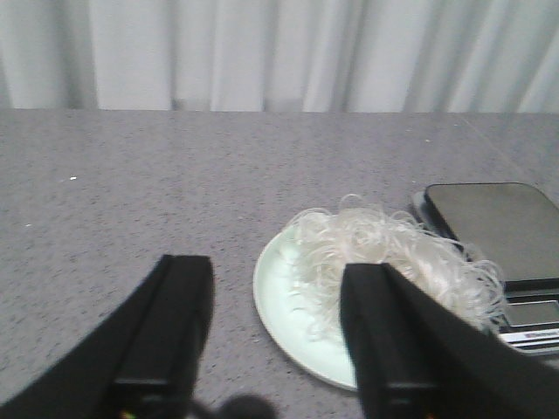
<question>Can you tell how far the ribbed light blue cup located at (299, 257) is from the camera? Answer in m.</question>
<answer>No ribbed light blue cup in view.</answer>
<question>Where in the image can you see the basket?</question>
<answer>No basket in view.</answer>
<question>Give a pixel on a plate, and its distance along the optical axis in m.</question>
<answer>(279, 296), 0.361 meters</answer>
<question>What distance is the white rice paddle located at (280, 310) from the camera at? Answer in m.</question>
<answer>Not in this picture.</answer>
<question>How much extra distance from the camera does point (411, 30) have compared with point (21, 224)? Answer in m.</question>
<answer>Roughly 0.215 meters.</answer>
